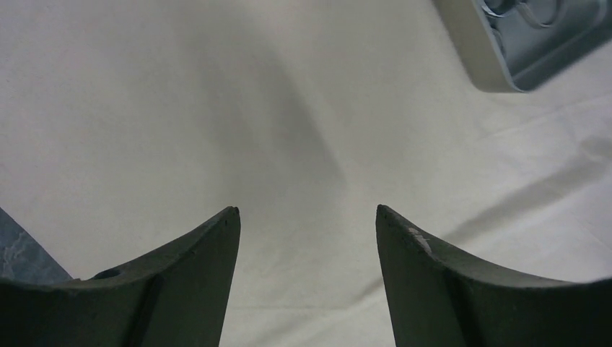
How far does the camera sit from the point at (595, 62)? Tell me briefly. The depth of the point at (595, 62) is 18.1 cm.
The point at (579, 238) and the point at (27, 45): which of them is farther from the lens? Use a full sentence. Of the point at (579, 238) and the point at (27, 45), the one farther from the camera is the point at (579, 238).
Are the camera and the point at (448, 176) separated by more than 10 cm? yes
